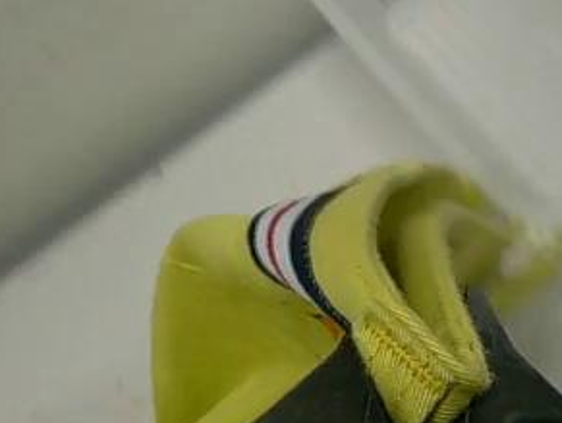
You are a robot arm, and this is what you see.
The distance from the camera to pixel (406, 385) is 93 mm.
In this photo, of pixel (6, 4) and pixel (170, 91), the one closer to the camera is pixel (6, 4).
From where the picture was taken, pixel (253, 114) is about 715 mm away.
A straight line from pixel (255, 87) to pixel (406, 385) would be 694 mm long.
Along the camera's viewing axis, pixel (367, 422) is 84 mm out.
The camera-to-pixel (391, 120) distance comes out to 630 mm.
